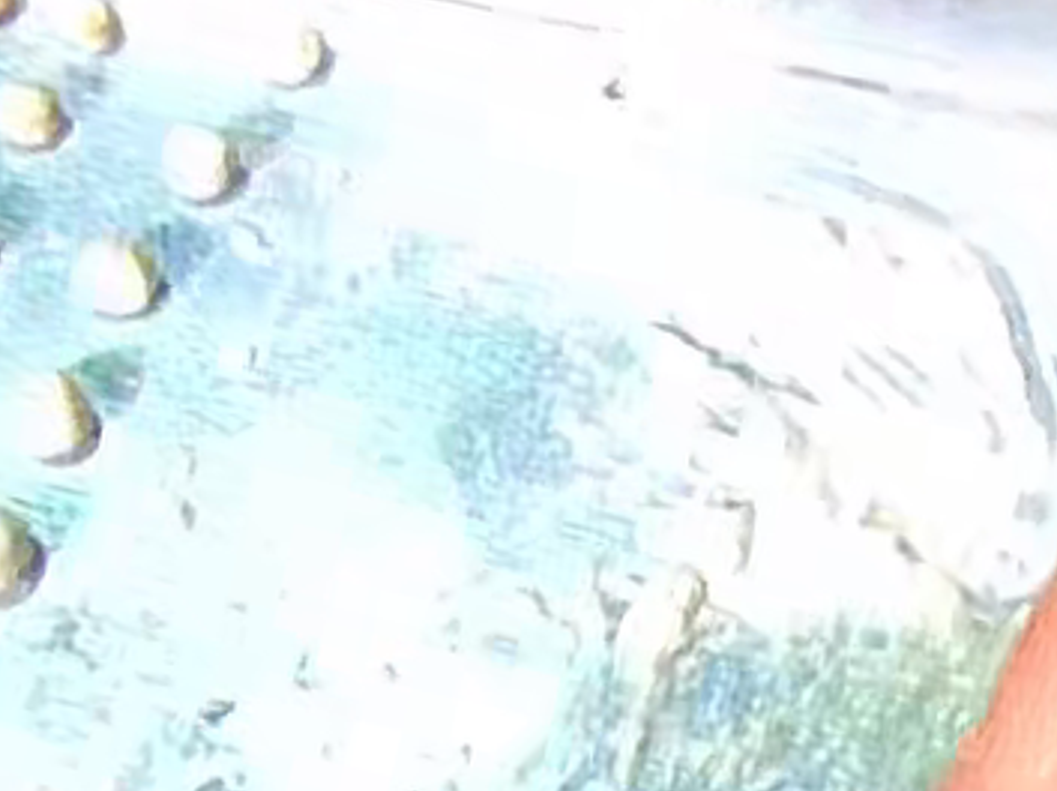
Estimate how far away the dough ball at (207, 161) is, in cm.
55.6
